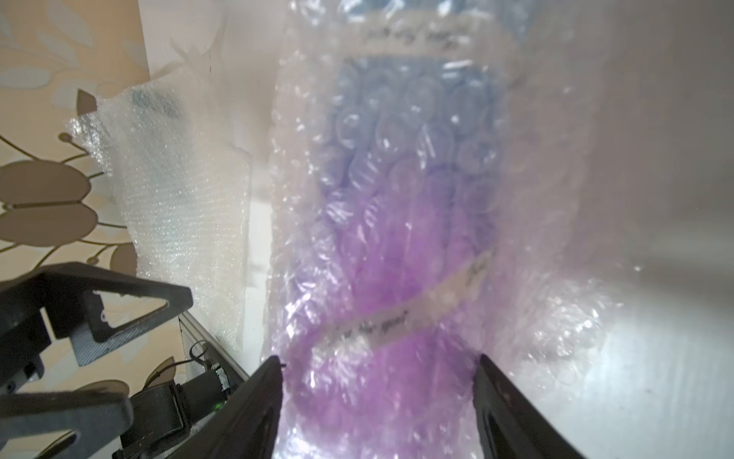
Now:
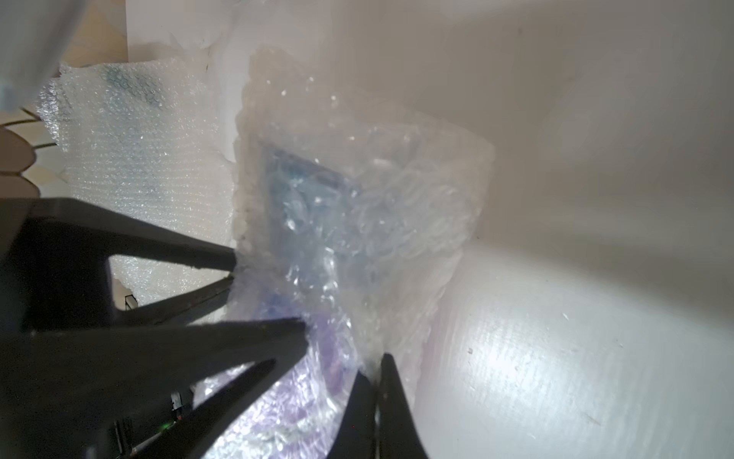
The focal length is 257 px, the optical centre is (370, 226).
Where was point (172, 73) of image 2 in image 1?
[182, 82]
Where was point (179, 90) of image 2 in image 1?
[190, 96]
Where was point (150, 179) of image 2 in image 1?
[177, 183]
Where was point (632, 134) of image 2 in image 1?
out of view
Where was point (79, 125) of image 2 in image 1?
[117, 147]
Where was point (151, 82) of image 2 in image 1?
[167, 94]
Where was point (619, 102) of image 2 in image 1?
out of view
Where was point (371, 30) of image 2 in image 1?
out of view
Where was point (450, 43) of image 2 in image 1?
out of view
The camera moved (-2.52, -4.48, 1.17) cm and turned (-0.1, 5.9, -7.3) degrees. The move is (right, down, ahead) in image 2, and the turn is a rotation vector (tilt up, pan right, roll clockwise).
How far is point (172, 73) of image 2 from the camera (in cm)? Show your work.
Same point in image 1: (182, 82)
Lens distortion: small, but non-square pixels can throw off triangulation
Estimated depth ≈ 31.7 cm
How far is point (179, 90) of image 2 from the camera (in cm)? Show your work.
Same point in image 1: (190, 96)
Lens distortion: small, but non-square pixels can throw off triangulation
Estimated depth ≈ 31.6 cm
